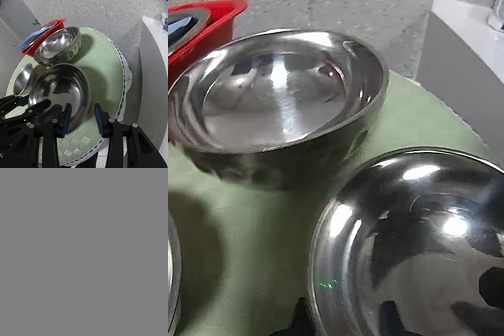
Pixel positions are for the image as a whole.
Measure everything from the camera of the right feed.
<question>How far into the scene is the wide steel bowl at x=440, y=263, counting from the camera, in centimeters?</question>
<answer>The camera is 14.7cm from the wide steel bowl at x=440, y=263.</answer>
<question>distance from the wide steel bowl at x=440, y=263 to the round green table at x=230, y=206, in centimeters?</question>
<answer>It comes to 14.4cm.</answer>
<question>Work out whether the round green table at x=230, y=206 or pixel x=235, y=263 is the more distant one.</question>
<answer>The round green table at x=230, y=206, it's more distant.</answer>
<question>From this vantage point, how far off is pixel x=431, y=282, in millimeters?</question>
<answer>Maybe 141mm.</answer>
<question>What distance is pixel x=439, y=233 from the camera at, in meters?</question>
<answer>It's roughly 0.154m from the lens.</answer>
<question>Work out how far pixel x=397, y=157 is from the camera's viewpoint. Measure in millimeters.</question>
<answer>Around 152mm.</answer>
